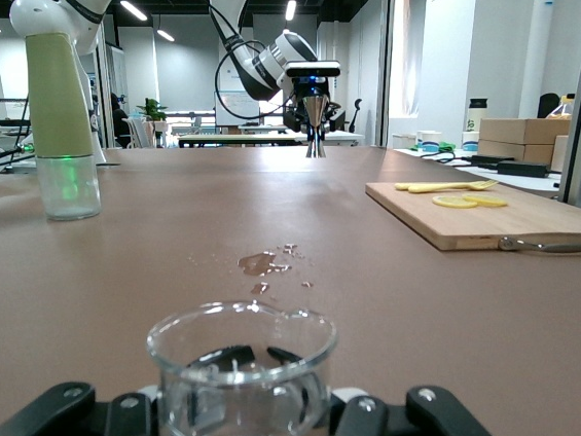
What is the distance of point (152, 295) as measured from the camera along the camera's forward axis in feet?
0.995

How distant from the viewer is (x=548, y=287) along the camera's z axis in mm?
319

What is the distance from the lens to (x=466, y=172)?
989 millimetres

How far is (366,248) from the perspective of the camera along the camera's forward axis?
0.414 meters

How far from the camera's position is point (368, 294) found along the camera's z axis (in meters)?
0.306

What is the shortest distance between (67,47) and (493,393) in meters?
0.576

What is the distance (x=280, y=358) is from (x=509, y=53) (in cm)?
329.4

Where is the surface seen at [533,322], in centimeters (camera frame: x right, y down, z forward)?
(16.2, 7.0, 26.4)

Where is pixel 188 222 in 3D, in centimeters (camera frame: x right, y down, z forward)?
(-13.3, 0.6, 51.7)

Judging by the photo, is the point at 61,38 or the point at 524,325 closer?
the point at 524,325

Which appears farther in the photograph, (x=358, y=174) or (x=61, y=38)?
(x=358, y=174)

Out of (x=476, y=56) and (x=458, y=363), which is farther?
(x=476, y=56)

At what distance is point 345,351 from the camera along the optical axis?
9.14 inches

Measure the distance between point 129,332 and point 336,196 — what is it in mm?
476

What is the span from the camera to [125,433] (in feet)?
0.328

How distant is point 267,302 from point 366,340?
0.265ft

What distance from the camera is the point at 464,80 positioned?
9.498 ft
